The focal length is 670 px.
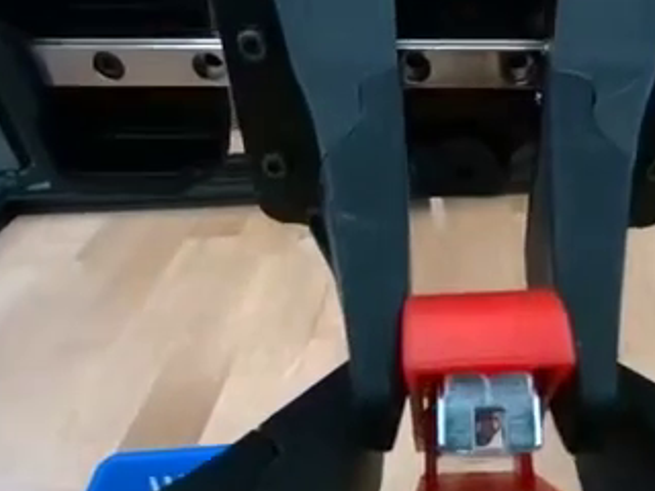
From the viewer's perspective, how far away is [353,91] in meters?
0.108

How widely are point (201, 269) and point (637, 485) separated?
0.505 meters

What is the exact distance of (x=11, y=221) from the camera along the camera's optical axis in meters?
0.686

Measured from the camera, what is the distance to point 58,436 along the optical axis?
42.4 centimetres

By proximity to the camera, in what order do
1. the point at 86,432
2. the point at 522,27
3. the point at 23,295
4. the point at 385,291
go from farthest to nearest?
the point at 23,295 → the point at 86,432 → the point at 522,27 → the point at 385,291

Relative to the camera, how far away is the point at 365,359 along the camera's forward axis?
0.089 metres

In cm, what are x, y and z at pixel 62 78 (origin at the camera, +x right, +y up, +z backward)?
(-5.2, 3.3, -14.0)

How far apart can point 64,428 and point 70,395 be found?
0.030 metres

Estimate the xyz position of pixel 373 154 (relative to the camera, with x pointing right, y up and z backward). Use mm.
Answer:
(7, 14, -103)

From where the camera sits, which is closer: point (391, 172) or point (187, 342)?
point (391, 172)

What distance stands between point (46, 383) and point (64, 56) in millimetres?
383

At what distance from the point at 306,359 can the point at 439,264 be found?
13.3cm

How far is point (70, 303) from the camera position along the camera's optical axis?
21.51 inches

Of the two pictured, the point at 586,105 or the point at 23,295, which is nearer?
the point at 586,105

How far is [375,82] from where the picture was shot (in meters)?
0.108

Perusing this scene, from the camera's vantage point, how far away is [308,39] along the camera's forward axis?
0.364ft

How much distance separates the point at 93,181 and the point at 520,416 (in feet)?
0.368

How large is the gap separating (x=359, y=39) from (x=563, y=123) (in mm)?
36

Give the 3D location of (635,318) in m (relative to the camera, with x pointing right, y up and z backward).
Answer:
(0.206, -0.048, -0.419)

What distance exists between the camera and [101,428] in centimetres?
42.3

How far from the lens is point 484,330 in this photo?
0.080m

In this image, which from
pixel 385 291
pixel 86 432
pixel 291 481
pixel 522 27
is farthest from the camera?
pixel 86 432
